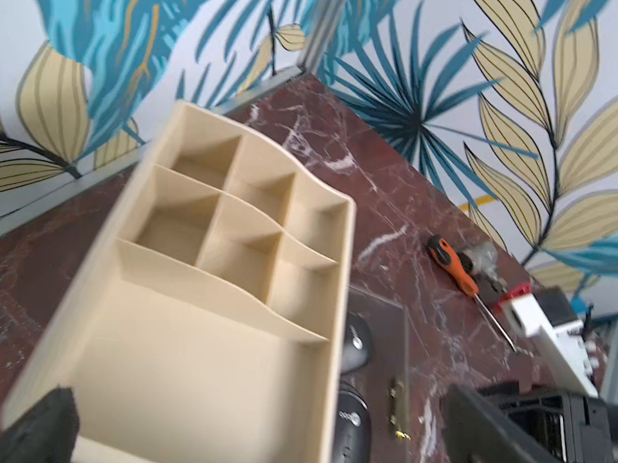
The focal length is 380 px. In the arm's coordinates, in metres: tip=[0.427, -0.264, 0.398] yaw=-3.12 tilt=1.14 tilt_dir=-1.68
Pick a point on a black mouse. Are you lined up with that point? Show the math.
Black mouse: at (358, 334)
Where the gripper would land if it went straight down: (187, 452)
Error right in the image ≈ 0.181 m
Error up in the image ≈ 0.109 m
Image right, in the arm's axes = (cos(yaw), sin(yaw)) = (cos(-3.12), sin(-3.12)) = (-1.000, -0.022)
Image up, in the arm's axes = (-sin(yaw), cos(yaw)) = (0.022, -1.000)
Move = error right * image right + error up * image up = 0.181 * (-1.000, -0.022) + 0.109 * (0.022, -1.000) = (-0.179, -0.113) m
Target = tip + move = (0.427, -0.264) + (-0.179, -0.113) = (0.248, -0.377) m
Length of the move = sqrt((-0.179)^2 + (-0.113)^2) = 0.212 m
Lined up (within 0.02 m)? 0.212 >= 0.02, so no
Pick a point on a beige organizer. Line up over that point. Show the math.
Beige organizer: at (197, 322)
Where the gripper would land if it went straight down: (187, 452)
Error right in the image ≈ -0.002 m
Error up in the image ≈ 0.066 m
Image right, in the arm's axes = (cos(yaw), sin(yaw)) = (cos(-3.12), sin(-3.12)) = (-1.000, -0.022)
Image up, in the arm's axes = (-sin(yaw), cos(yaw)) = (0.022, -1.000)
Move = error right * image right + error up * image up = -0.002 * (-1.000, -0.022) + 0.066 * (0.022, -1.000) = (0.003, -0.066) m
Target = tip + move = (0.427, -0.264) + (0.003, -0.066) = (0.430, -0.330) m
Length of the move = sqrt(0.003^2 + (-0.066)^2) = 0.066 m
Lined up already (within 0.02 m)? 0.066 >= 0.02, so no
